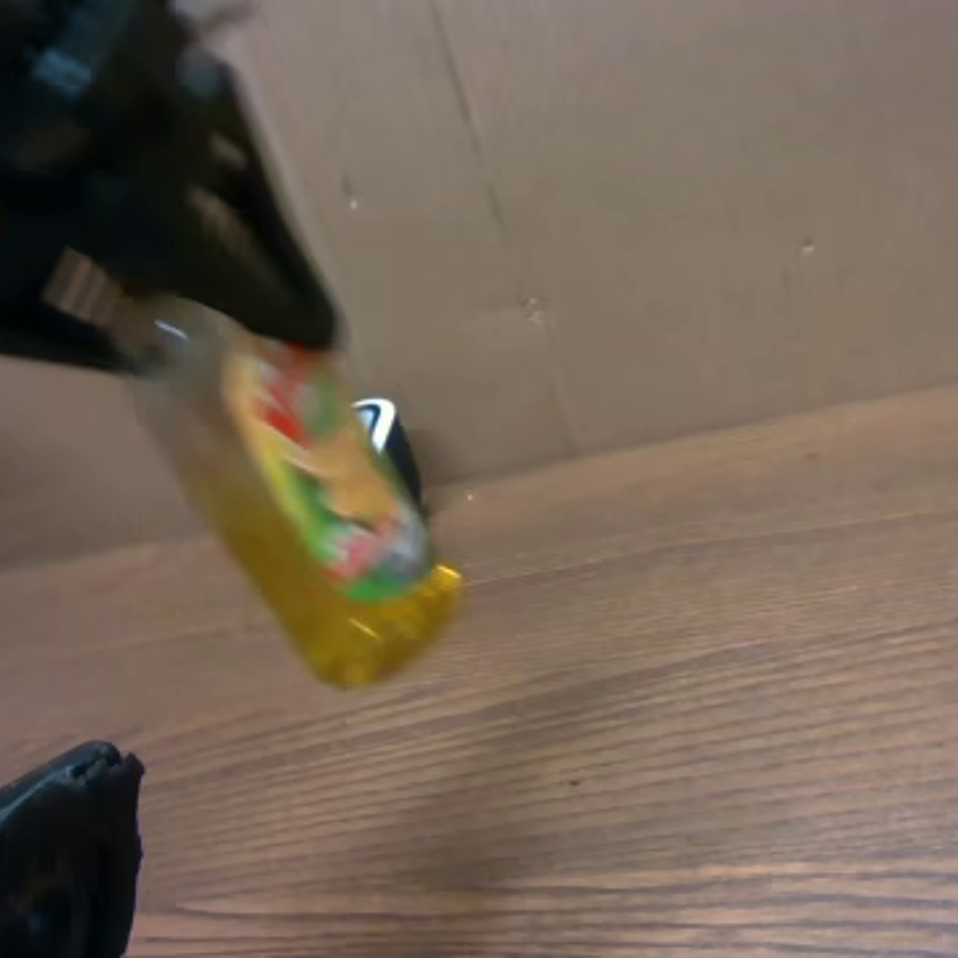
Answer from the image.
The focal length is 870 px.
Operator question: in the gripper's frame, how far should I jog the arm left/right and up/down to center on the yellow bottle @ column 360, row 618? Shift 0.071 m to the left and 0.076 m down.
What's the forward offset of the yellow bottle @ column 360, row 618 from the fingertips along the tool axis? Approx. 0.147 m.
